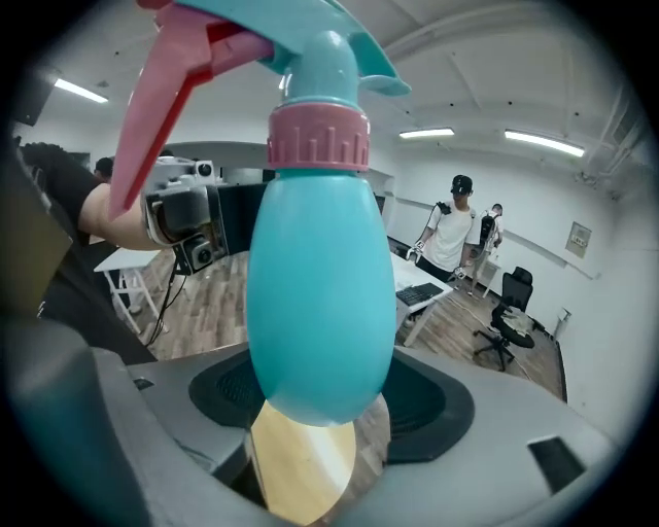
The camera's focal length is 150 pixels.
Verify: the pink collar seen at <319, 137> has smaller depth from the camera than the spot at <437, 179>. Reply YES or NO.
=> YES
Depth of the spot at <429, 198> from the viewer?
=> In camera coordinates, the spot at <429, 198> has a depth of 414.0 cm.
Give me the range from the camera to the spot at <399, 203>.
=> Along the camera's viewing axis, the spot at <399, 203> is 530.9 cm out.
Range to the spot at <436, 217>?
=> From the lens, the spot at <436, 217> is about 137.1 cm away.
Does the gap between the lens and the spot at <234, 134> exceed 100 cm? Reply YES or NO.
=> YES
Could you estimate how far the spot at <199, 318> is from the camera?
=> The distance from the camera to the spot at <199, 318> is 138.9 cm.
